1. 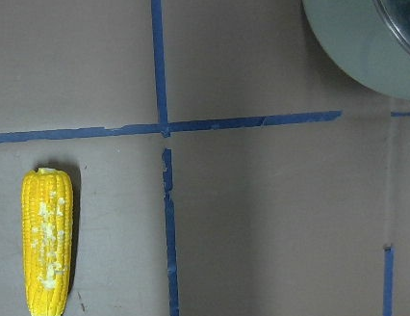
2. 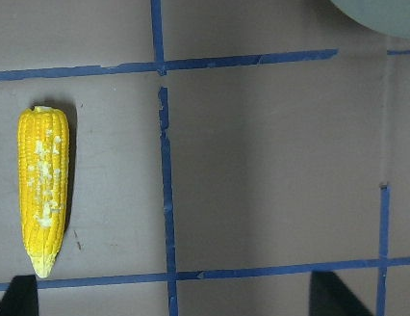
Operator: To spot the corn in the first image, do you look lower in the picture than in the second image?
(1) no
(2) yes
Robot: 2
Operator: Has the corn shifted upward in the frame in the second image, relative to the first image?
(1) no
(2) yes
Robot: 2
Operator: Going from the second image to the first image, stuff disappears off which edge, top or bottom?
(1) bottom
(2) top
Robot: 1
